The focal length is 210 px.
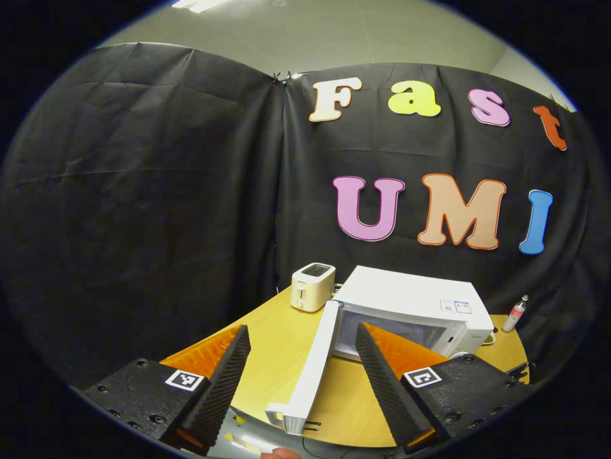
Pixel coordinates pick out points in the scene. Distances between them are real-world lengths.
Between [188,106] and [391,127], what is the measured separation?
79.2 cm

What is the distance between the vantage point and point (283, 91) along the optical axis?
88.9cm

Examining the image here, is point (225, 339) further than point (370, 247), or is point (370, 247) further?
point (370, 247)

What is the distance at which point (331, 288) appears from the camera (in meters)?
0.803

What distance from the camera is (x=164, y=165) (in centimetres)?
55.2

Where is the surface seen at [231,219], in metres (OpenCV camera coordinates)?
(-0.293, -0.046, 0.801)

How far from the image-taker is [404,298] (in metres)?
0.447

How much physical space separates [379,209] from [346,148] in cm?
31.9

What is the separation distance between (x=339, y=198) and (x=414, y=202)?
311 mm

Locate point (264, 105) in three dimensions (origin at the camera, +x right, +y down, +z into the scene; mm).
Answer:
(-195, -674, 832)

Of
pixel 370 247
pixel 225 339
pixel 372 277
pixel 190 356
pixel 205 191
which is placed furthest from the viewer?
pixel 370 247

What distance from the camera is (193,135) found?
2.018ft

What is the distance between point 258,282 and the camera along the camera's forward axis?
991 millimetres

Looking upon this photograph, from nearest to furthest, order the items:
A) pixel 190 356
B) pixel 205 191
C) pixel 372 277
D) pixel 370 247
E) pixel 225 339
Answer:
pixel 190 356, pixel 225 339, pixel 372 277, pixel 205 191, pixel 370 247

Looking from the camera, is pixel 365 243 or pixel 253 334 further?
pixel 365 243

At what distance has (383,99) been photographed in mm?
696

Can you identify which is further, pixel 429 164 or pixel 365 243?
pixel 365 243

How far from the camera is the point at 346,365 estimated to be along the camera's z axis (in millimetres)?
475

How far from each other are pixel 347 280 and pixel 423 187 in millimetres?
495

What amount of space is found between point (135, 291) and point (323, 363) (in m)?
0.647

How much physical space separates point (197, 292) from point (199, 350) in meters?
0.728

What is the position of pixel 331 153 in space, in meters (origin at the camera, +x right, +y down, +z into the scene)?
(0.114, -0.371, 0.851)

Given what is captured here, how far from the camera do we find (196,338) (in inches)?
27.22
